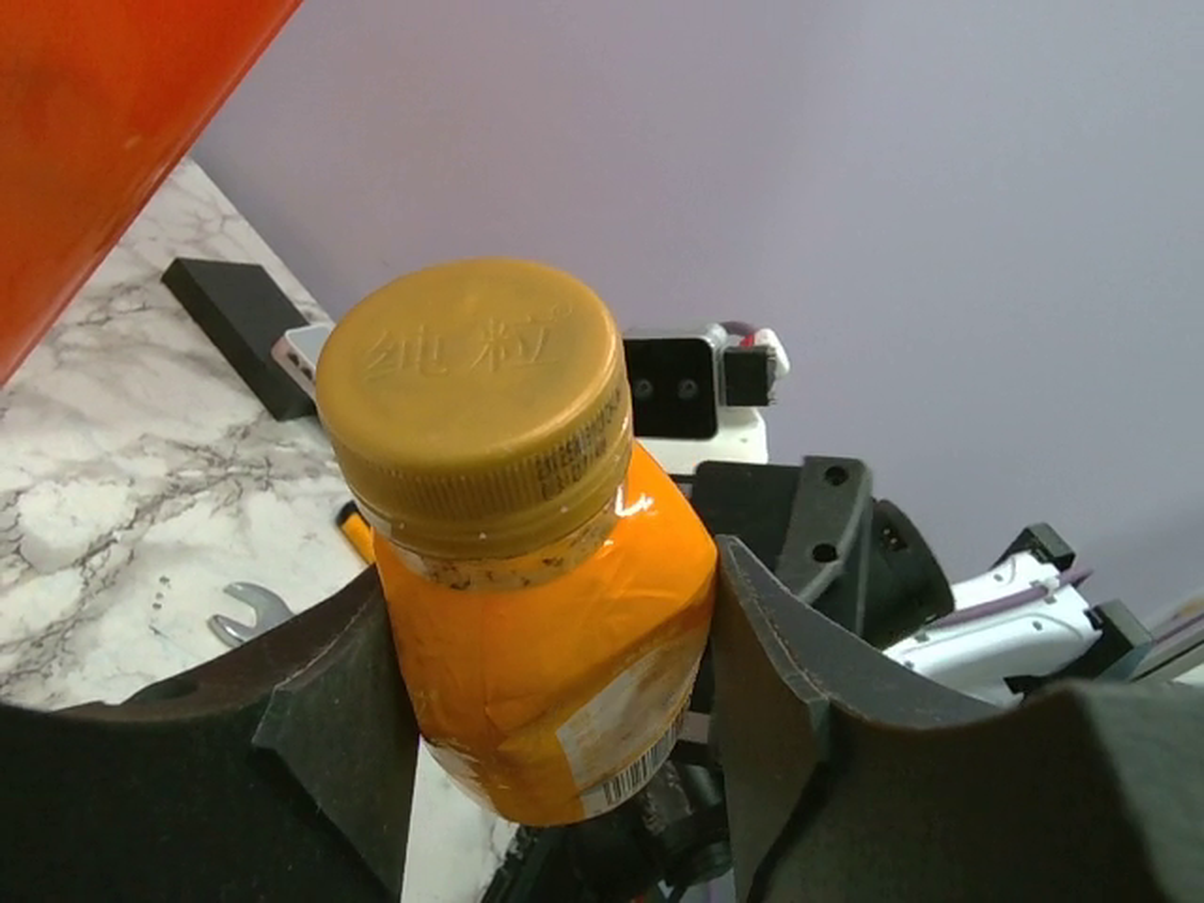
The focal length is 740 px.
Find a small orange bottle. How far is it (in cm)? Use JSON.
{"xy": [546, 563], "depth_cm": 9.9}
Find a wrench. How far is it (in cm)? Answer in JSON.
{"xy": [269, 606], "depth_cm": 47.0}
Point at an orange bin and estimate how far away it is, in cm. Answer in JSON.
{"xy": [110, 83], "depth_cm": 28.5}
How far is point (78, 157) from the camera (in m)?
0.301
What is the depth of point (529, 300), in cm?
9.6
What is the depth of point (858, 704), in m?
0.069
